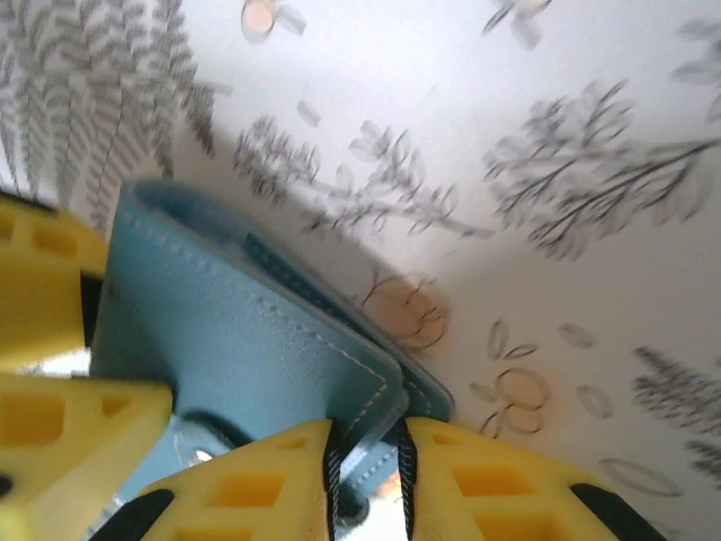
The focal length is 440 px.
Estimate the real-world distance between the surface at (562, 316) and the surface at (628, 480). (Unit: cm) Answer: Approx. 3.1 cm.
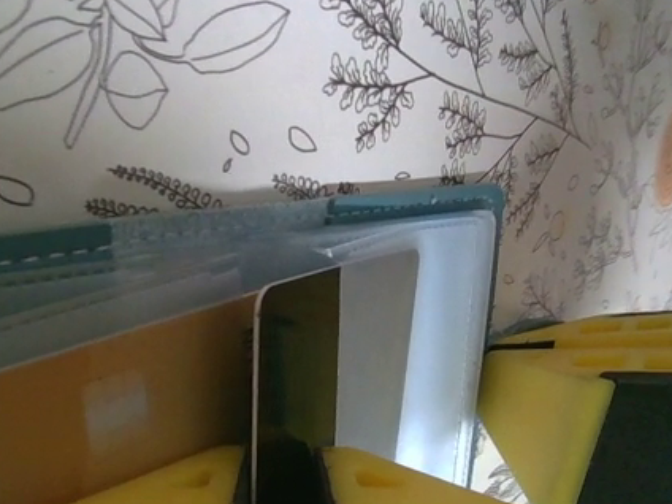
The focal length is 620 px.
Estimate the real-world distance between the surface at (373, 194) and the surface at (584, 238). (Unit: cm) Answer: Approx. 10.8 cm.
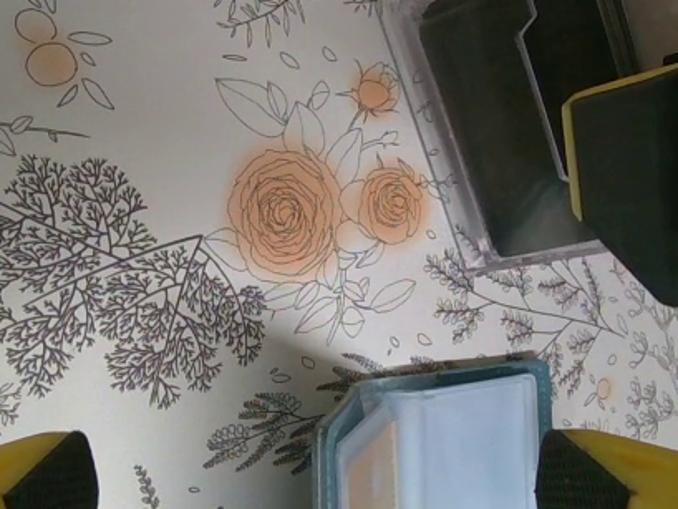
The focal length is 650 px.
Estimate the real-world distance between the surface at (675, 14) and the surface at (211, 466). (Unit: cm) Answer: Approx. 20.2 cm.
